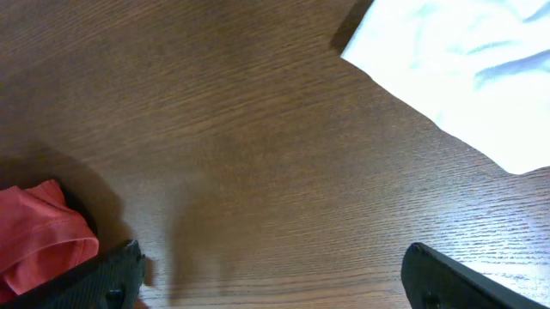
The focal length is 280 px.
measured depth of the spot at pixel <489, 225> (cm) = 20.2
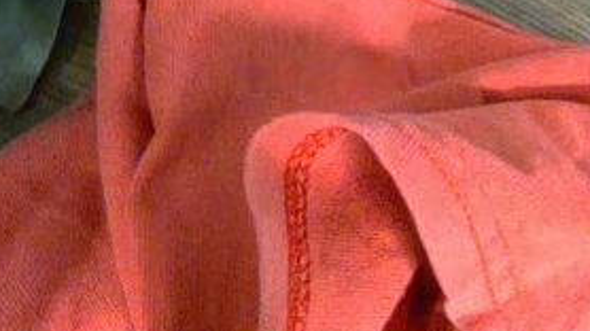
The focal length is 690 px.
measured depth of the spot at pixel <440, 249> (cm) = 13.0
